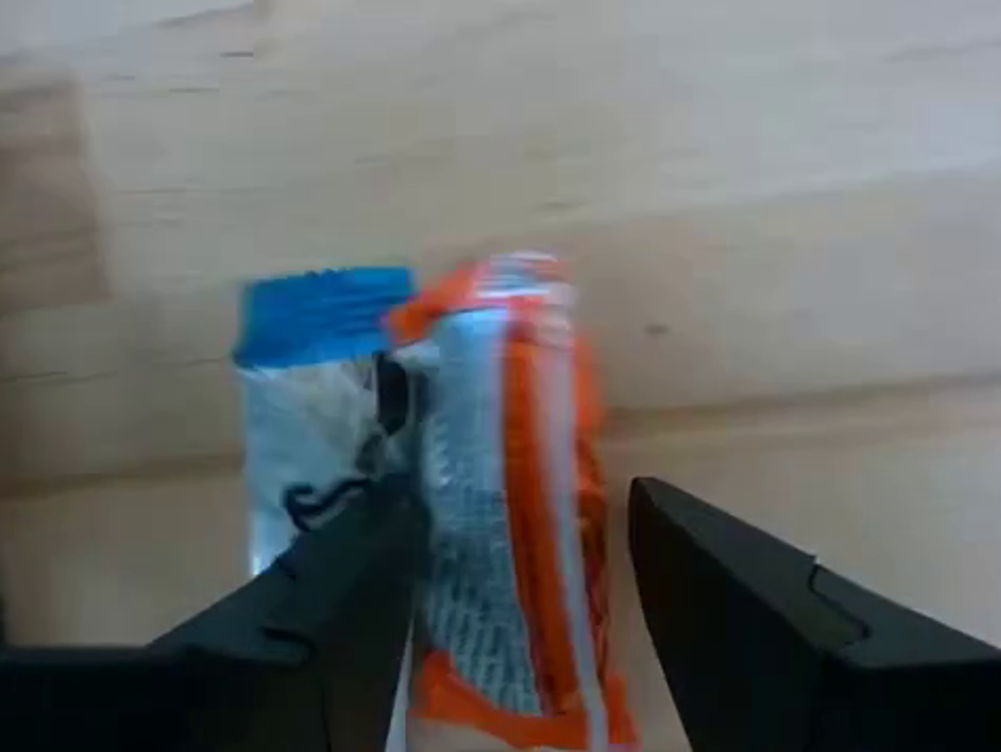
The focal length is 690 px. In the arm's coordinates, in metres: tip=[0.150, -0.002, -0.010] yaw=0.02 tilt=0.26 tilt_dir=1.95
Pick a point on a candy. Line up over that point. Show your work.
Candy: pixel (499, 497)
Where the gripper would land: (525, 505)
Gap right in the picture ≈ -0.003 m
Gap up in the picture ≈ 0.007 m
Picture right, in the arm's axes = (cos(yaw), sin(yaw)) = (cos(0.02), sin(0.02)) = (1.000, 0.020)
Picture up, in the arm's axes = (-sin(yaw), cos(yaw)) = (-0.020, 1.000)
Move = gap right × picture right + gap up × picture up = -0.003 × (1.000, 0.020) + 0.007 × (-0.020, 1.000) = (-0.003, 0.007) m
Target = tip + move = (0.150, -0.002) + (-0.003, 0.007) = (0.147, 0.005) m
Length of the move = √((-0.003)² + 0.007²) = 0.008 m
Lined up before the move (within 0.02 m)? 0.008 < 0.02, so yes
